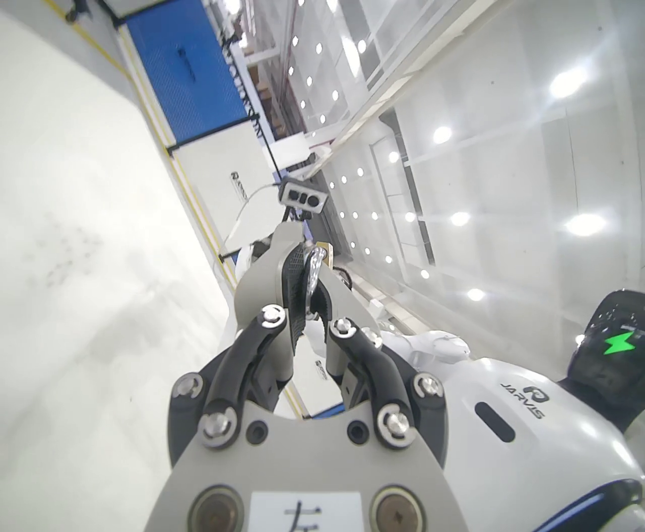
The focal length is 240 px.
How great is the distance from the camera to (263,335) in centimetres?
8.5

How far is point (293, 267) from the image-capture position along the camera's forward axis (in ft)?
0.371

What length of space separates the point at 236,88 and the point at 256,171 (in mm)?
932

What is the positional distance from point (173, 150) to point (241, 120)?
2.876 feet

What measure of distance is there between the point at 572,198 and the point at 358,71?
4.171m

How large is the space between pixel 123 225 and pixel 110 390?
23.4cm

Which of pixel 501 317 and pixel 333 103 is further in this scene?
pixel 333 103

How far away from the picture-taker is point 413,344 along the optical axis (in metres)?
0.574

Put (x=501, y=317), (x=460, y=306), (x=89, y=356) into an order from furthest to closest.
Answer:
(x=460, y=306) → (x=501, y=317) → (x=89, y=356)

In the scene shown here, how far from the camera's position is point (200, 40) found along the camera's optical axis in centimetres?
247.0

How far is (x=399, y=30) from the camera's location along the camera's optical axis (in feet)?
11.617

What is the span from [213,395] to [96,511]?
0.806ft

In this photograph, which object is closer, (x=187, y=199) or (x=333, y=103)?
(x=187, y=199)

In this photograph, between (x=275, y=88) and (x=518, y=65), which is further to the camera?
(x=275, y=88)

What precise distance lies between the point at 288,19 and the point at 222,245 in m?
5.188

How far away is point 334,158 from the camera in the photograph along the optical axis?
22.354 feet

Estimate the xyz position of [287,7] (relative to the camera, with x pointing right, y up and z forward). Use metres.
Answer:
(-0.525, 5.234, 4.518)

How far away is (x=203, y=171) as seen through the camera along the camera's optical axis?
2838 mm

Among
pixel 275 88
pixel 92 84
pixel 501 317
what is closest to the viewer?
pixel 92 84

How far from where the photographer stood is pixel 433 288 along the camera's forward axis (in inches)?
225.09

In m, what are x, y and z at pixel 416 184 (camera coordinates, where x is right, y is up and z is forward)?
(2.108, 1.663, 4.870)

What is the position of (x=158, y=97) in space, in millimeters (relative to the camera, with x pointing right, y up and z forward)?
(-1733, 1880, 2553)

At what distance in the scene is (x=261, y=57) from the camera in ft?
17.583
